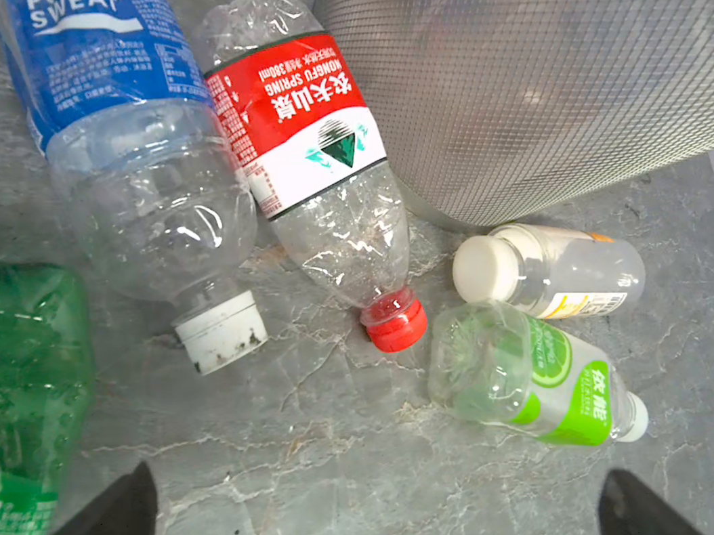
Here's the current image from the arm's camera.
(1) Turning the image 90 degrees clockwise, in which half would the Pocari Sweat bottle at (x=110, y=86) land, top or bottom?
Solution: top
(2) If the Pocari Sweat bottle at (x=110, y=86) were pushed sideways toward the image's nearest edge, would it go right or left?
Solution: left
